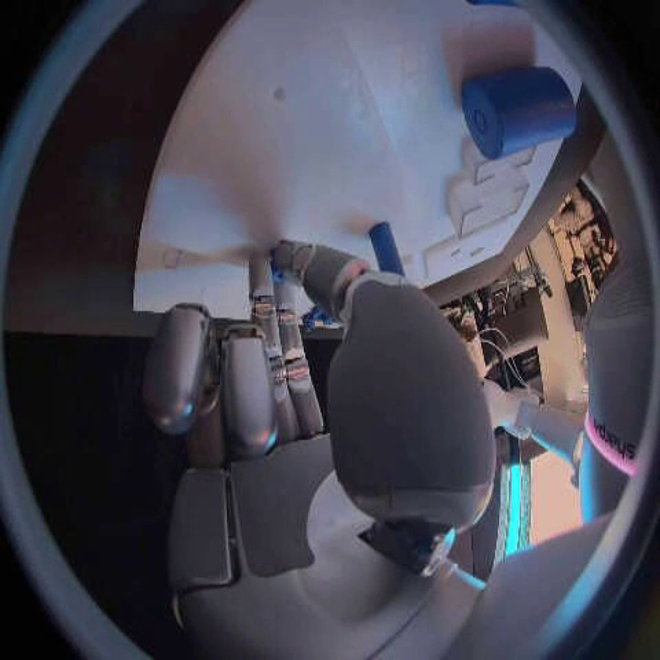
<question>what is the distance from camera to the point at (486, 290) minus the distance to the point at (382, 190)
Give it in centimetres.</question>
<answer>roughly 49 centimeters</answer>
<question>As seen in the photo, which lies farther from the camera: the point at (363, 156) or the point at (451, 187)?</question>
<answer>the point at (451, 187)</answer>
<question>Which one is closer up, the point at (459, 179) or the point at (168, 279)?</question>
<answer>the point at (459, 179)</answer>
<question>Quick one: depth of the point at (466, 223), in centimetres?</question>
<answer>roughly 11 centimeters</answer>
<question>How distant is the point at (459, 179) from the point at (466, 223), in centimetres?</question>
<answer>roughly 3 centimeters</answer>
